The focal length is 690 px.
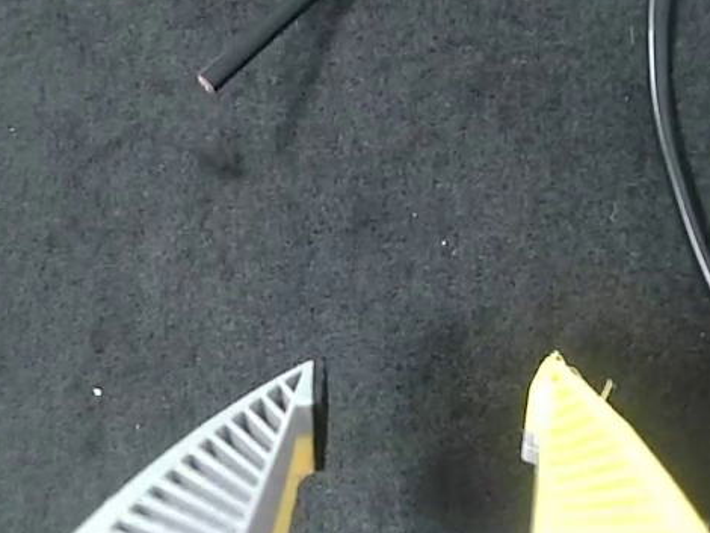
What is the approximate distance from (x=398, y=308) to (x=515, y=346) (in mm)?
27

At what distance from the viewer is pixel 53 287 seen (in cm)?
18.1

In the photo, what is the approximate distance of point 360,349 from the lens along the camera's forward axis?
0.155 meters

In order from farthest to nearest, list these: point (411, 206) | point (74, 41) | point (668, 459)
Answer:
point (74, 41) → point (411, 206) → point (668, 459)

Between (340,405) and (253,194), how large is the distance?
56 mm

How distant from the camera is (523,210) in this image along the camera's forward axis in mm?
151

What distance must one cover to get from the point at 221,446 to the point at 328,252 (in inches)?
2.67

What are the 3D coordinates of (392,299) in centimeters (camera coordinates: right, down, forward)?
(0.8, 0.8, 15.5)

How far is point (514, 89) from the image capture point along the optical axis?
157 millimetres

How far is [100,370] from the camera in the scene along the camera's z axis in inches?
6.76

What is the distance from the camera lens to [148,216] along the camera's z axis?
177 mm

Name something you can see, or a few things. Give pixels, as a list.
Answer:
- curved cable (688, 224)

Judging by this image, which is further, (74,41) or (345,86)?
(74,41)

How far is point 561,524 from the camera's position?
0.088m

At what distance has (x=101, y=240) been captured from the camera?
179mm

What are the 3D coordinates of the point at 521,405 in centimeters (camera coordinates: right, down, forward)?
(3.5, 2.9, 14.3)

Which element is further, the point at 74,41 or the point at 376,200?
the point at 74,41
